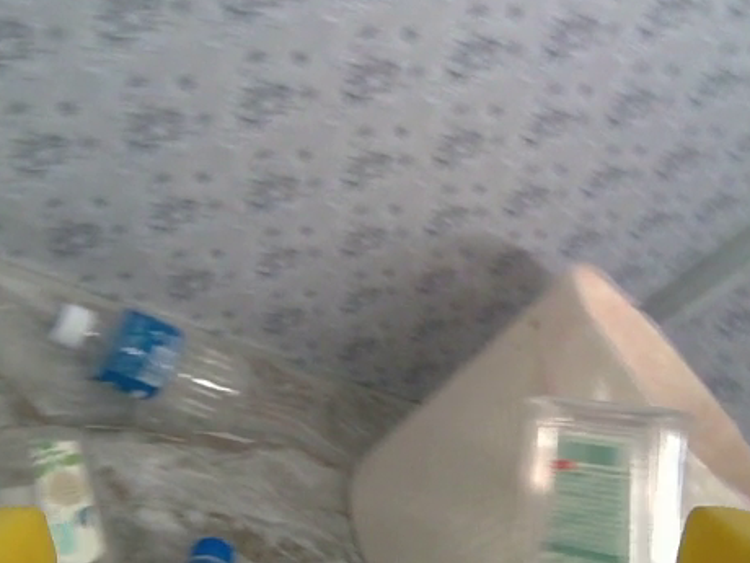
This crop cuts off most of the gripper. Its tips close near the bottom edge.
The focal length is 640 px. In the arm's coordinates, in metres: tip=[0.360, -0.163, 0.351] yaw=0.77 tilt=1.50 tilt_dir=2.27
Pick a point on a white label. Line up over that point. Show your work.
White label: pixel (62, 488)
Spot straight below the gripper: below the image
Error right in the image ≈ 0.006 m
Error up in the image ≈ 0.195 m
Image right, in the arm's axes = (cos(yaw), sin(yaw)) = (cos(0.77), sin(0.77)) = (0.718, 0.696)
Image up, in the arm's axes = (-sin(yaw), cos(yaw)) = (-0.696, 0.718)
Move = error right × image right + error up × image up = 0.006 × (0.718, 0.696) + 0.195 × (-0.696, 0.718) = (-0.131, 0.144) m
New position = tip + move = (0.360, -0.163) + (-0.131, 0.144) = (0.229, -0.019) m
Length of the move = √((-0.131)² + 0.144²) = 0.195 m
Lined up before moving (within 0.02 m)? 0.195 ≥ 0.02, so no
